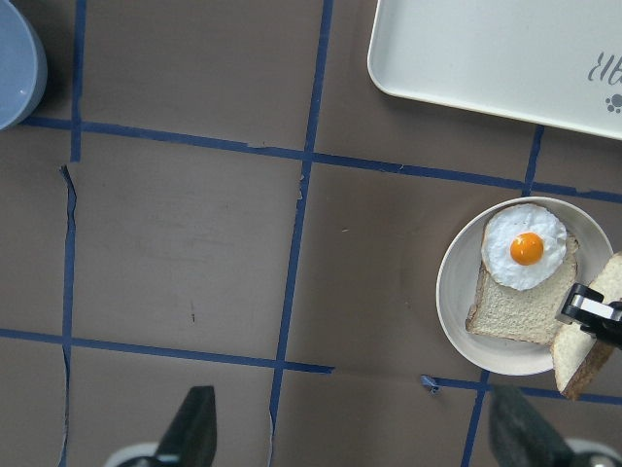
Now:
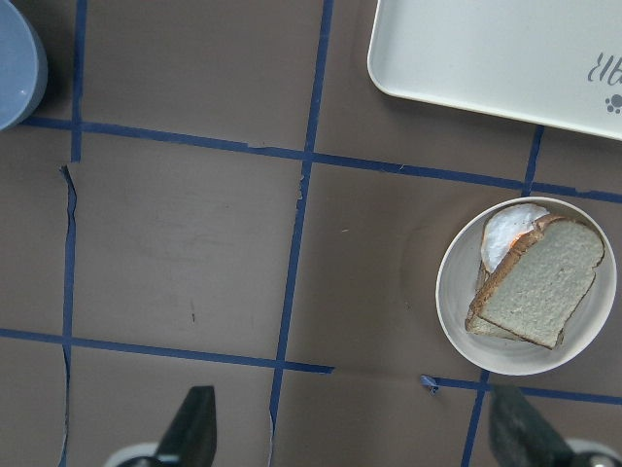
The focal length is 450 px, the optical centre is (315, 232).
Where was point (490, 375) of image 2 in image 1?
[490, 375]
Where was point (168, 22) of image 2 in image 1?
[168, 22]
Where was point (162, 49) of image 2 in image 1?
[162, 48]
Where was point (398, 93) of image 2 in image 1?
[399, 93]
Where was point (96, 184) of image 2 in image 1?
[96, 184]
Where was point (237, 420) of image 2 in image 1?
[237, 420]
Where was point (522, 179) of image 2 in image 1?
[522, 179]
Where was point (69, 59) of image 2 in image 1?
[69, 59]
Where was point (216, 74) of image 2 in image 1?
[216, 74]
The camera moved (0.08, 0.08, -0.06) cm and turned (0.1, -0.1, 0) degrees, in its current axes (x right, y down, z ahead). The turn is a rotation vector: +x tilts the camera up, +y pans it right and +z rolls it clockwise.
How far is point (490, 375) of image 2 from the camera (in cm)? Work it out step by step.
In image 1: (490, 375)
Lens distortion: small
Without the rotation = (490, 375) rotated by (-0.1, 0.1, 0) degrees = (491, 376)
Parallax in x = 491 - 490 = 1 px, too small to triangulate
Depth by eye ≈ 53.1 cm
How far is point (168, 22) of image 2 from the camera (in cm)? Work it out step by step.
In image 1: (168, 22)
Lens distortion: small
Without the rotation = (168, 22) rotated by (-0.1, 0.1, 0) degrees = (169, 23)
Parallax in x = 169 - 168 = 1 px, too small to triangulate
Depth by eye ≈ 45.0 cm
